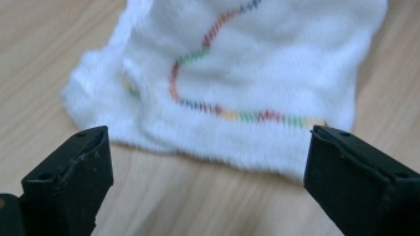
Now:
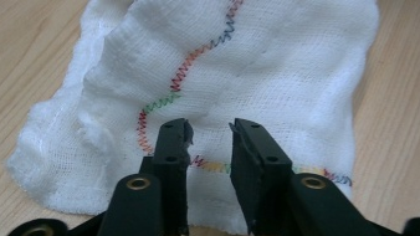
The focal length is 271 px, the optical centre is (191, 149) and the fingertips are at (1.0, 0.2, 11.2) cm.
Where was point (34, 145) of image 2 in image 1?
[82, 83]
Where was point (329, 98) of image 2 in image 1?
[335, 67]
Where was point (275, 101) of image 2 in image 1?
[288, 65]
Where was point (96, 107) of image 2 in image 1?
[138, 55]
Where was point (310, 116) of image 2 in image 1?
[316, 79]
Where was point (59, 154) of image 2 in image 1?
[103, 91]
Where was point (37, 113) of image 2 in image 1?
[88, 59]
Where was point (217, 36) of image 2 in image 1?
[246, 2]
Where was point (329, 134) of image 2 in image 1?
[332, 96]
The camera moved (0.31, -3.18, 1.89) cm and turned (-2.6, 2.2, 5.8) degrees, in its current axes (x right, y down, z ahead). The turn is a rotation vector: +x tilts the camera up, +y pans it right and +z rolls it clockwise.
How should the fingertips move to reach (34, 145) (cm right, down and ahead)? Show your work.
Same point in image 1: (82, 83)
Lens distortion: small
Without the rotation = (82, 83) rotated by (2.6, -2.2, -5.8) degrees = (61, 81)
Disparity in y = 81 - 145 = -64 px
Pixels from centre = 81 - 149 = -68 px
Depth = (focal length · move down - pixels from centre · move ahead) / disparity = (271 · (-3.18) - (-68) · 1.89) / (-64) = (-861.78 - (-128.52)) / (-64) = -733.26 / (-64) = 11.5 cm
Right of the camera = (x - centre x) · depth / focal length = (34 - 191) · 11.5 / 271 = -6.7 cm
Down from the camera = (y - centre y) · depth / focal length = (145 - 149) · 11.5 / 271 = -0.2 cm
From the fingertips = (right, down, depth) - fingertips = (-6.7, -0.2, 11.5) - (1.0, 0.2, 11.2) = (-7.7, -0.4, 0.3) cm
Between the fingers? no
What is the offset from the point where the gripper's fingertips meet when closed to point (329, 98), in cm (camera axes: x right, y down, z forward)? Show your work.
Same point in image 1: (335, 67)
Lens distortion: small
Without the rotation = (335, 67) rotated by (2.6, -2.2, -5.8) degrees = (315, 41)
Disparity in y = 41 - 98 = -57 px
Pixels from centre = 41 - 149 = -108 px
Depth = (focal length · move down - pixels from centre · move ahead) / disparity = (271 · (-3.18) - (-108) · 1.89) / (-57) = (-861.78 - (-204.12)) / (-57) = -657.66 / (-57) = 11.5 cm
Right of the camera = (x - centre x) · depth / focal length = (329 - 191) · 11.5 / 271 = 5.9 cm
Down from the camera = (y - centre y) · depth / focal length = (98 - 149) · 11.5 / 271 = -2.2 cm
From the fingertips = (right, down, depth) - fingertips = (5.9, -2.2, 11.5) - (1.0, 0.2, 11.2) = (4.9, -2.4, 0.3) cm
Between the fingers? no
